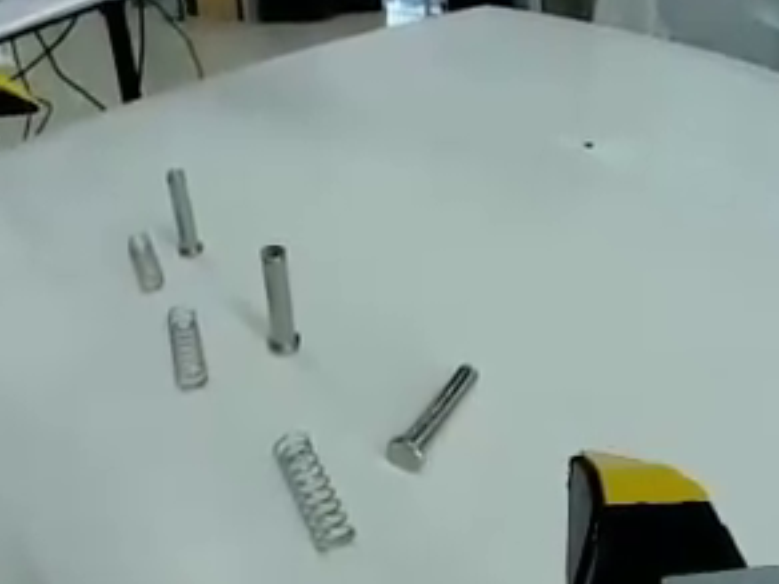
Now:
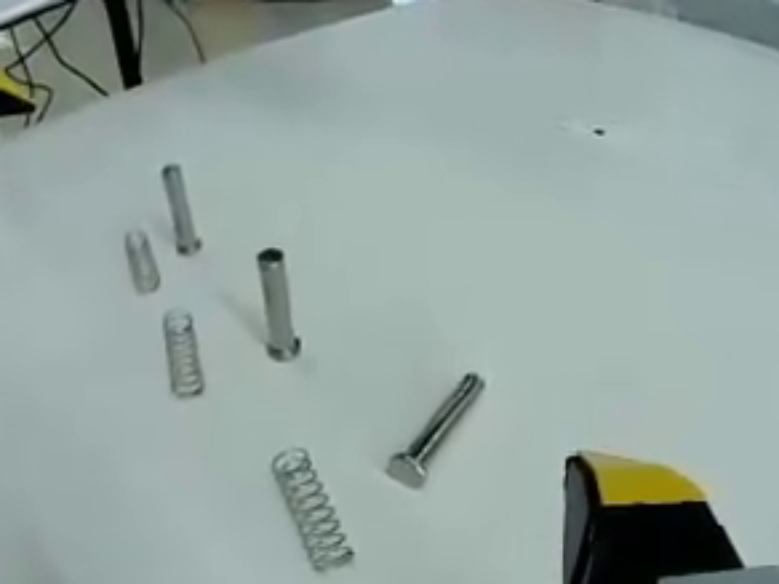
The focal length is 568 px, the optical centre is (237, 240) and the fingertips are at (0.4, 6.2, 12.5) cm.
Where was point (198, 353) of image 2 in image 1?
[202, 347]
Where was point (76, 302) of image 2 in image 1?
[80, 301]
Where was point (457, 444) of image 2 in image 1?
[453, 430]
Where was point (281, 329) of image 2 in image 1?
[282, 324]
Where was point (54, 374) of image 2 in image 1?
[58, 369]
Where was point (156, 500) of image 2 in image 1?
[159, 485]
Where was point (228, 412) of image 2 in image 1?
[229, 404]
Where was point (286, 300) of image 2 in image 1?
[287, 295]
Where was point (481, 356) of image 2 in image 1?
[473, 350]
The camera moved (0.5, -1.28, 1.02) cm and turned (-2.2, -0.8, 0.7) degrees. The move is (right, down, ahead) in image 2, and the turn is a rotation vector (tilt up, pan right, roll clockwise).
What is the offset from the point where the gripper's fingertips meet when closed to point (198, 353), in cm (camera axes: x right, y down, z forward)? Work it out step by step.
In image 1: (202, 347)
Lens distortion: small
Without the rotation = (202, 347) rotated by (2.2, 0.8, -0.7) degrees = (211, 325)
Shift in y = 325 - 353 = -28 px
Pixels from centre = 325 - 240 = 85 px
Depth = (focal length * move down - pixels from centre * move ahead) / shift = (568 * (-1.28) - 85 * 1.02) / (-28) = (-727.04 - 86.7) / (-28) = -813.74 / (-28) = 29.1 cm
Right of the camera = (x - centre x) * depth / focal length = (198 - 237) * 29.1 / 568 = -2.0 cm
Down from the camera = (y - centre y) * depth / focal length = (353 - 240) * 29.1 / 568 = 5.8 cm
Offset = (right, down, depth) - fingertips = (-2.0, 5.8, 29.1) - (0.4, 6.2, 12.5) = (-2.4, -0.4, 16.6) cm
Between the fingers? no
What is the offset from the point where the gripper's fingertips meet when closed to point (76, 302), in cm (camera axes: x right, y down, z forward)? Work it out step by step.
In image 1: (80, 301)
Lens distortion: small
Without the rotation = (80, 301) rotated by (2.2, 0.8, -0.7) degrees = (90, 281)
Shift in y = 281 - 302 = -21 px
Pixels from centre = 281 - 240 = 41 px
Depth = (focal length * move down - pixels from centre * move ahead) / shift = (568 * (-1.28) - 41 * 1.02) / (-21) = (-727.04 - 41.82) / (-21) = -768.86 / (-21) = 36.6 cm
Right of the camera ≈ -10.8 cm
Down from the camera ≈ 4.2 cm
Offset = (right, down, depth) - fingertips = (-10.8, 4.2, 36.6) - (0.4, 6.2, 12.5) = (-11.2, -2.0, 24.1) cm
Between the fingers? no
